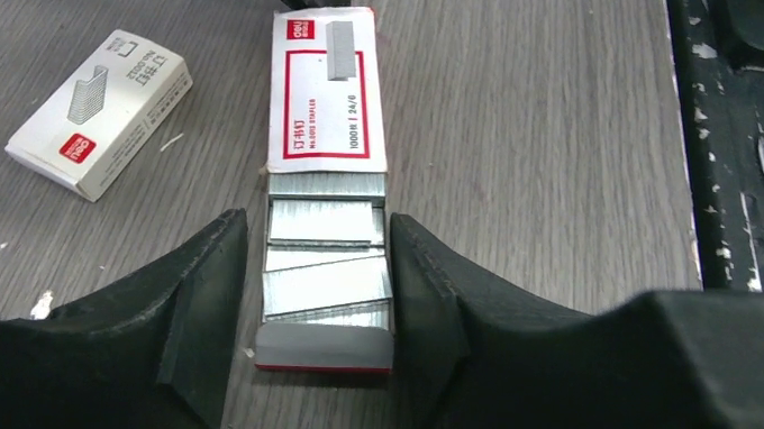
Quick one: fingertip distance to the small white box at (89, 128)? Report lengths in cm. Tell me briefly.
About 7.8 cm.
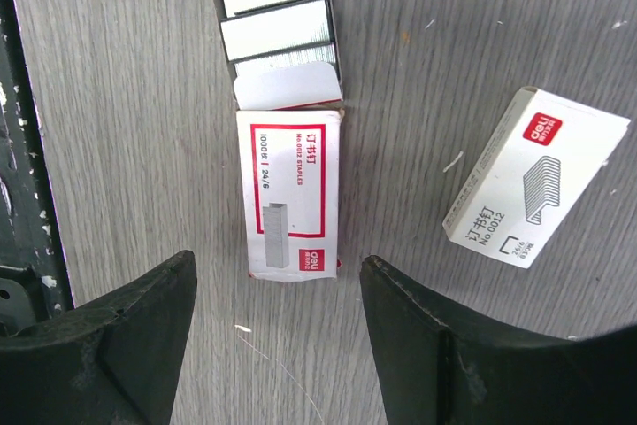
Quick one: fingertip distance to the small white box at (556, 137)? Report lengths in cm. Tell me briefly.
About 10.2 cm.
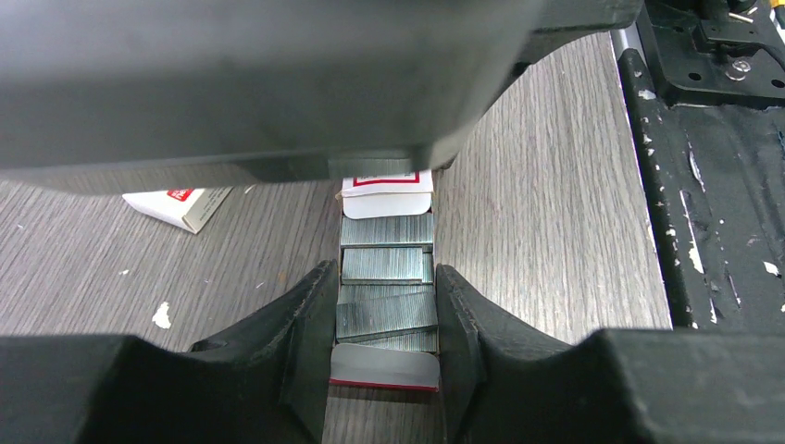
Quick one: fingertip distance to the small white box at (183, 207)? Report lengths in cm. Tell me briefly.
About 8.3 cm.
